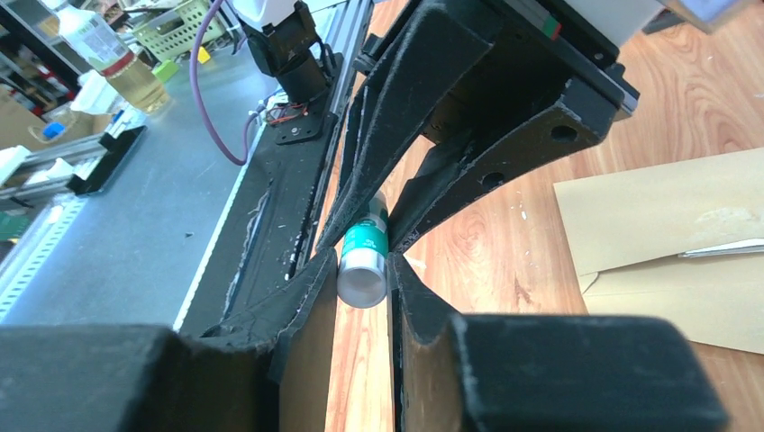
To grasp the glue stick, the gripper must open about 0.017 m.
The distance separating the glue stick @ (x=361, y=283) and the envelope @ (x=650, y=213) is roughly 0.270 m.
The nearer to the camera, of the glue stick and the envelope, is the glue stick.
